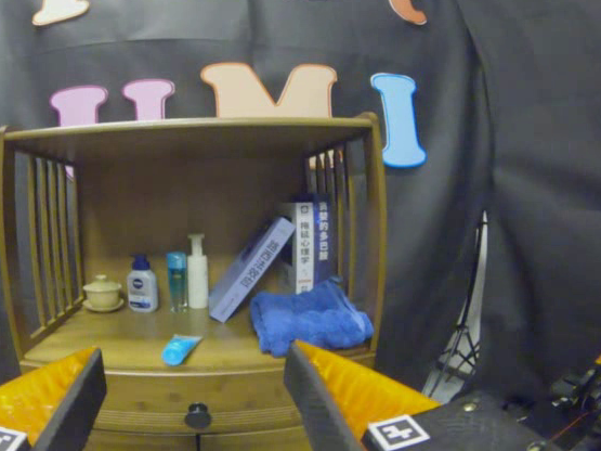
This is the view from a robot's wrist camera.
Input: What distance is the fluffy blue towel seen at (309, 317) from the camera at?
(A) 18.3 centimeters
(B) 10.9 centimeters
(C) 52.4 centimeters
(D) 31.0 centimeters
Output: C
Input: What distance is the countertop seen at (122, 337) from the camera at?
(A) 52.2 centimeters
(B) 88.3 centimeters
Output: A
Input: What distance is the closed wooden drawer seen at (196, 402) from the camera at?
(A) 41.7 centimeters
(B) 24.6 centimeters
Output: A
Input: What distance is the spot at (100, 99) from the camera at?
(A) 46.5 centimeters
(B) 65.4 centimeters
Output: B
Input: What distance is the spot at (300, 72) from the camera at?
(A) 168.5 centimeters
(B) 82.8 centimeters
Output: B
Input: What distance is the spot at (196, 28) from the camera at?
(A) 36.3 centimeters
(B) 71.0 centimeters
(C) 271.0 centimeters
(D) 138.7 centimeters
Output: B
